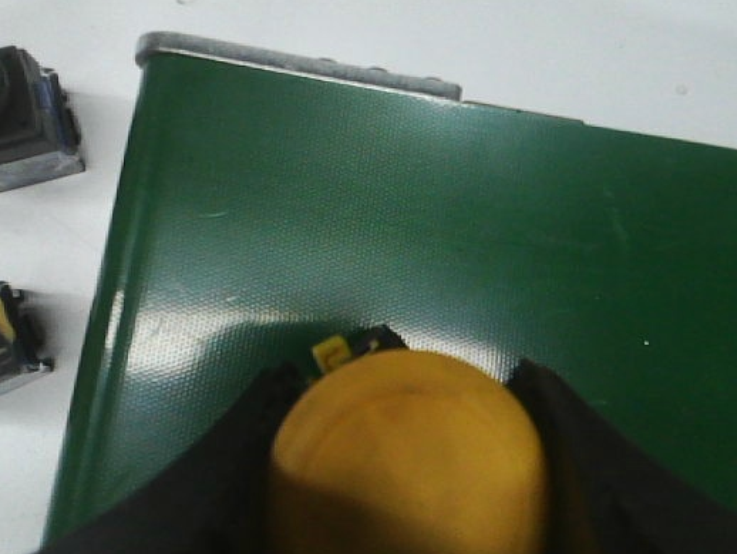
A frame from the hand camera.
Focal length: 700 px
measured depth of the point at (453, 338) (m) = 0.167
measured depth of the point at (22, 492) (m) = 0.222
measured depth of the point at (534, 137) (m) = 0.174
measured depth of the point at (117, 326) (m) = 0.164
measured depth of the point at (261, 460) (m) = 0.100
measured depth of the point at (364, 423) (m) = 0.097
